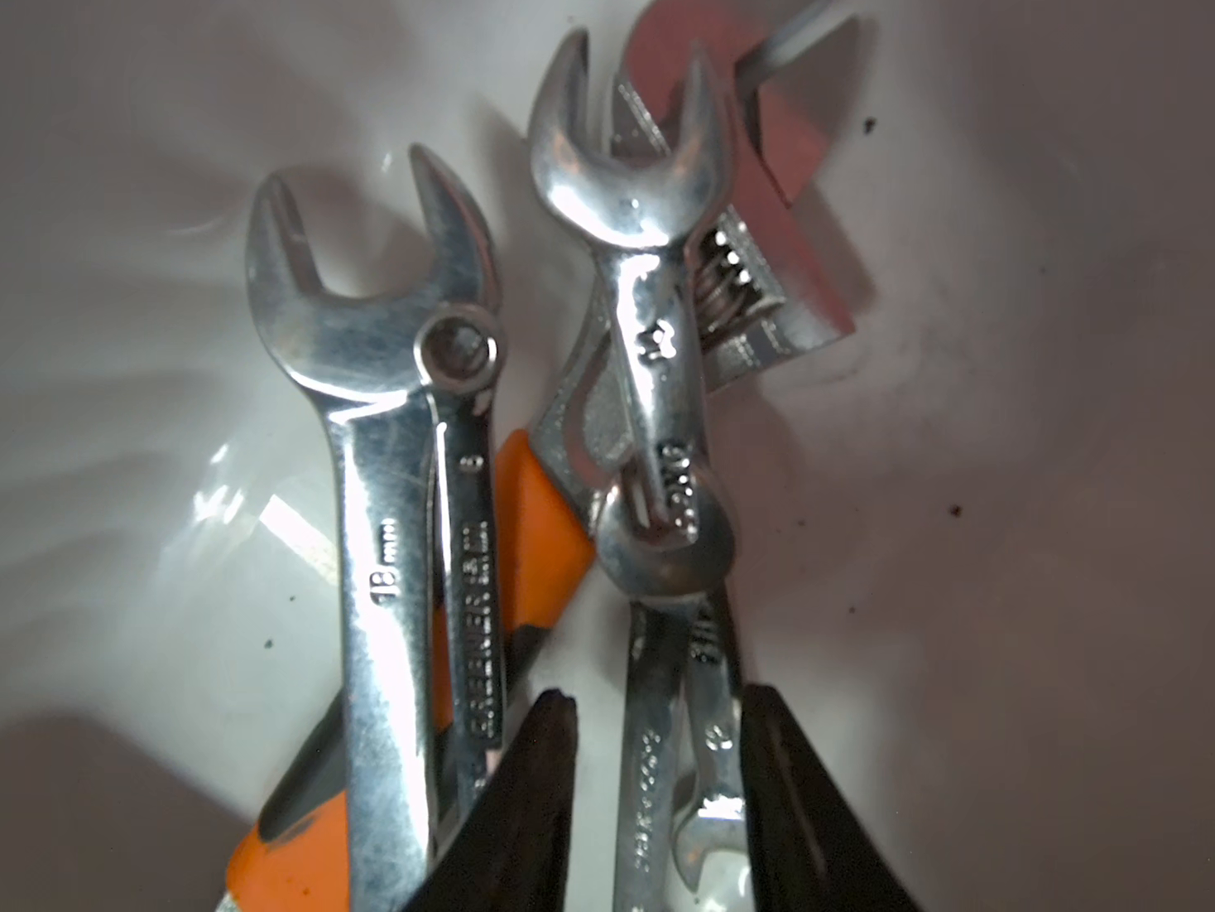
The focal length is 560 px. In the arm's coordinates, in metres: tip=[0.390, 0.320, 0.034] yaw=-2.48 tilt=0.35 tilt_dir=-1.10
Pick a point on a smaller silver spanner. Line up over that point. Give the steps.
Smaller silver spanner: pixel (713, 788)
Going straight down, the gripper lands at: (650, 691)
Gap right in the image ≈ 0.013 m
Gap up in the image ≈ -0.020 m
Image right, in the arm's axes = (cos(yaw), sin(yaw)) = (cos(-2.48), sin(-2.48)) = (-0.789, -0.614)
Image up, in the arm's axes = (-sin(yaw), cos(yaw)) = (0.614, -0.789)
Move = gap right · image right + gap up · image up = 0.013 · (-0.789, -0.614) + (-0.020) · (0.614, -0.789) = (-0.023, 0.008) m
Target = tip + move = (0.390, 0.320) + (-0.023, 0.008) = (0.367, 0.328) m
Distance to move = √((-0.023)² + 0.008²) = 0.024 m
Lined up before moving (within 0.02 m)? 0.024 ≥ 0.02, so no
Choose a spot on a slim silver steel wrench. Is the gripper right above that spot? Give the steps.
Slim silver steel wrench: pixel (655, 744)
Going straight down, the gripper lands at: (650, 691)
Gap right in the image ≈ 0.001 m
Gap up in the image ≈ -0.011 m
Image right, in the arm's axes = (cos(yaw), sin(yaw)) = (cos(-2.48), sin(-2.48)) = (-0.789, -0.614)
Image up, in the arm's axes = (-sin(yaw), cos(yaw)) = (0.614, -0.789)
Move = gap right · image right + gap up · image up = 0.001 · (-0.789, -0.614) + (-0.011) · (0.614, -0.789) = (-0.008, 0.008) m
Target = tip + move = (0.390, 0.320) + (-0.008, 0.008) = (0.382, 0.328) m
Distance to move = √((-0.008)² + 0.008²) = 0.011 m
Lined up (within 0.02 m)? 0.011 < 0.02, so yes
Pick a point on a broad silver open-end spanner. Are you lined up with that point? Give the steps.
Broad silver open-end spanner: pixel (382, 519)
Going straight down, the gripper lands at: (650, 691)
Gap right in the image ≈ -0.043 m
Gap up in the image ≈ 0.034 m
Image right, in the arm's axes = (cos(yaw), sin(yaw)) = (cos(-2.48), sin(-2.48)) = (-0.789, -0.614)
Image up, in the arm's axes = (-sin(yaw), cos(yaw)) = (0.614, -0.789)
Move = gap right · image right + gap up · image up = -0.043 · (-0.789, -0.614) + 0.034 · (0.614, -0.789) = (0.055, 0.000) m
Target = tip + move = (0.390, 0.320) + (0.055, 0.000) = (0.445, 0.320) m
Distance to move = √(0.055² + 0.000²) = 0.055 m
Lined up (within 0.02 m)? 0.055 ≥ 0.02, so no
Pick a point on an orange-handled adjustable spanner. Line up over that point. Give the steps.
Orange-handled adjustable spanner: pixel (779, 198)
Going straight down, the gripper lands at: (650, 691)
Gap right in the image ≈ 0.020 m
Gap up in the image ≈ 0.082 m
Image right, in the arm's axes = (cos(yaw), sin(yaw)) = (cos(-2.48), sin(-2.48)) = (-0.789, -0.614)
Image up, in the arm's axes = (-sin(yaw), cos(yaw)) = (0.614, -0.789)
Move = gap right · image right + gap up · image up = 0.020 · (-0.789, -0.614) + 0.082 · (0.614, -0.789) = (0.035, -0.077) m
Target = tip + move = (0.390, 0.320) + (0.035, -0.077) = (0.425, 0.243) m
Distance to move = √(0.035² + (-0.077)²) = 0.085 m
Lined up before moving (within 0.02 m)? 0.085 ≥ 0.02, so no
